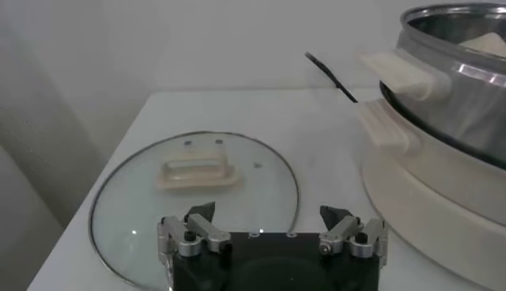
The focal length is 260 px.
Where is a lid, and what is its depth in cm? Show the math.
Location: (199, 168)
Edge pixels: (93, 245), (283, 159)
Size in the image = √((283 − 93)² + (245 − 159)²) = 209 px
Real size ≈ 27.9 cm
Depth = focal length × real size ÷ size in the image = 260 × 27.9 ÷ 209 = 34.7 cm
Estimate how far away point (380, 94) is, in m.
0.62
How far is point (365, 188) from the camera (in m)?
0.38
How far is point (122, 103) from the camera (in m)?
0.62
